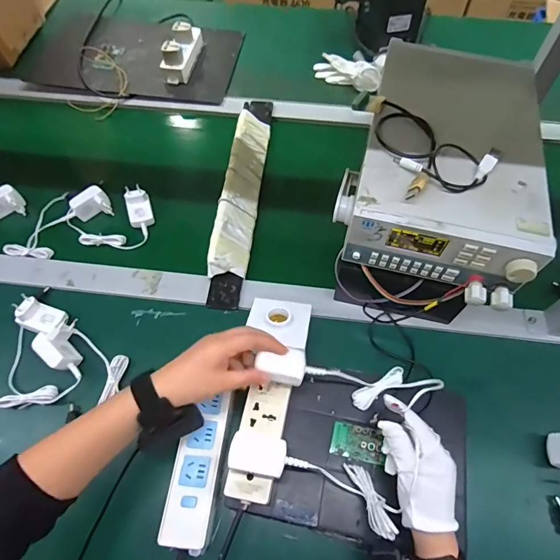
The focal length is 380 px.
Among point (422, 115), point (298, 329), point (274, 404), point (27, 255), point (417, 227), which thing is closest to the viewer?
point (417, 227)

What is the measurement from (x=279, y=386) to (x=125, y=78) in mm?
763

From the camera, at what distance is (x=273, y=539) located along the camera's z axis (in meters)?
0.427

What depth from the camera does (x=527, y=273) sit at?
395 mm

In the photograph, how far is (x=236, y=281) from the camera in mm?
606

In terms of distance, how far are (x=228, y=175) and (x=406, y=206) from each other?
13.71 inches

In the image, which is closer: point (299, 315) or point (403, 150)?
point (403, 150)

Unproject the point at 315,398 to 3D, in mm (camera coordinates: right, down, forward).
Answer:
(48, 158, 491)

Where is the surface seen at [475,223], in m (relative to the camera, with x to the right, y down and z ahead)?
(0.214, -0.061, 0.404)

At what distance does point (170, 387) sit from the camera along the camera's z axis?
390 millimetres

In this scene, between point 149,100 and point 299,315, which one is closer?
point 299,315

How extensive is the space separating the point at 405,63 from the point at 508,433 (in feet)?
1.861

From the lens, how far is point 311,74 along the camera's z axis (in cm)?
89.0

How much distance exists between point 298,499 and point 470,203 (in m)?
0.394

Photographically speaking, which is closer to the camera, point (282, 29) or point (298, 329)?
point (298, 329)

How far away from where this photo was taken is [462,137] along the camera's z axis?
0.569 metres

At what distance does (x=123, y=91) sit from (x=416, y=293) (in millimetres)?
749

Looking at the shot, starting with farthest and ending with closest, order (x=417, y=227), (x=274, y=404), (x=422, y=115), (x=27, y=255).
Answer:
(x=27, y=255)
(x=422, y=115)
(x=274, y=404)
(x=417, y=227)

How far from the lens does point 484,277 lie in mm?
437

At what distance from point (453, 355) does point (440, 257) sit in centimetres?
35.5

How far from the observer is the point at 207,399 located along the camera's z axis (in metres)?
0.482

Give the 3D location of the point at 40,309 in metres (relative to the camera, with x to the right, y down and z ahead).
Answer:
(-0.346, 0.044, 0.560)

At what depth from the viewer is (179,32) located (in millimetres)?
867
